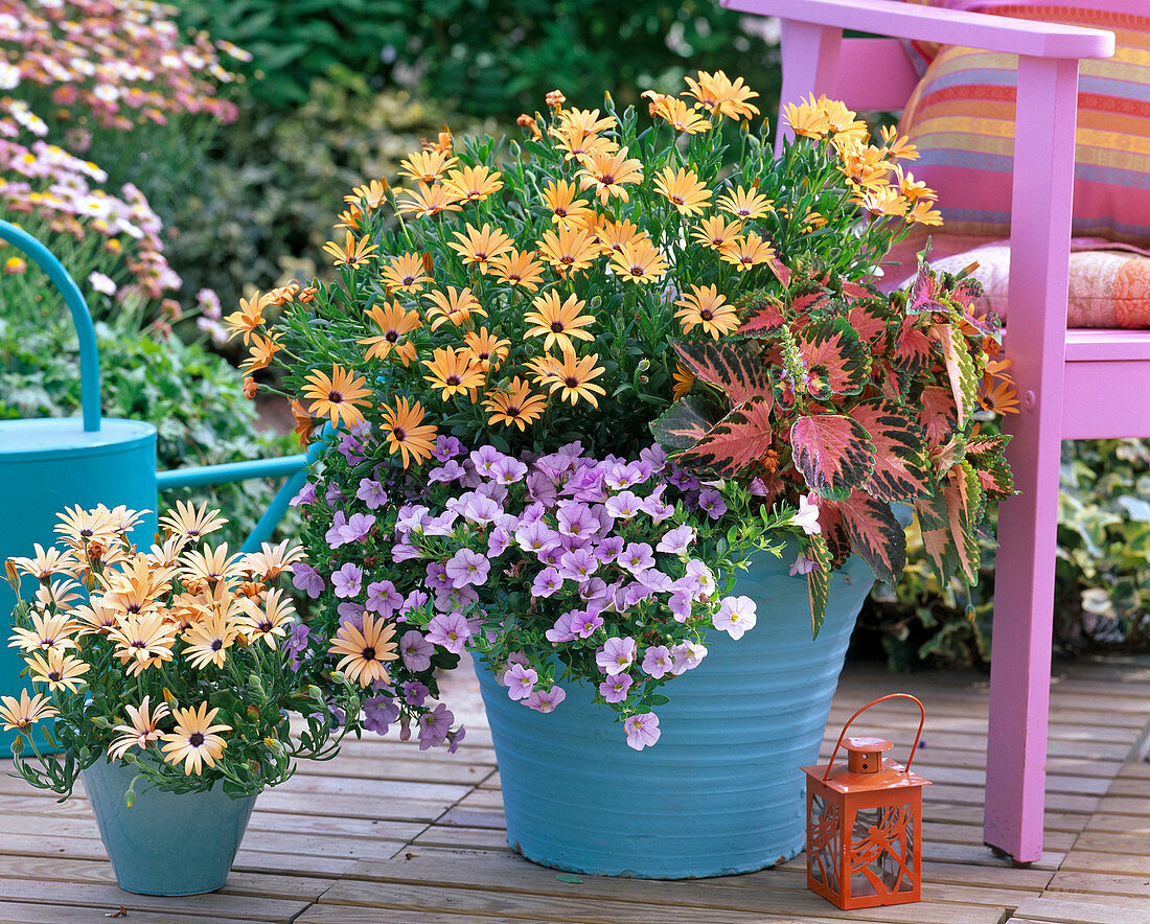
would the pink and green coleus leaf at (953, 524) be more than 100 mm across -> no
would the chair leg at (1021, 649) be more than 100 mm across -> no
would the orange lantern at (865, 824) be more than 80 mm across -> yes
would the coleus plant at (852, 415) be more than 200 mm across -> yes
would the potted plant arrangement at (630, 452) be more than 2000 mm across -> no
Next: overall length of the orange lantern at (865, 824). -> ~19.9 cm
